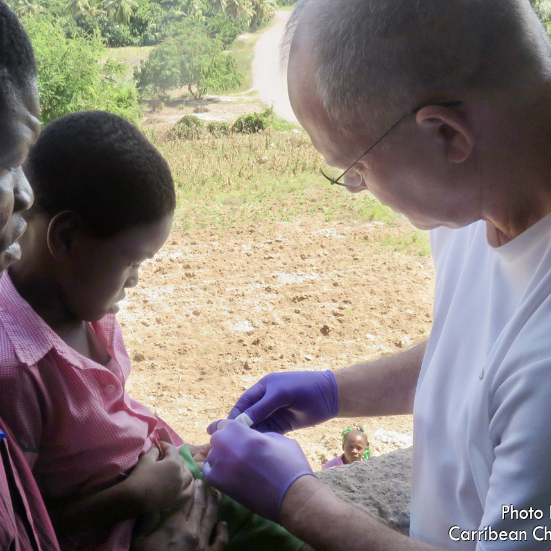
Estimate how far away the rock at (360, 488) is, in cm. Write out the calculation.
Opposite edges: (316, 474), (411, 474)
Actual size ≈ 23.8 cm
Size in the image = 411 − 316 = 95 px
Focal length ≈ 680 px
Depth = focal length × actual size / size in the image = 680 × 23.8 / 95 = 170.4 cm
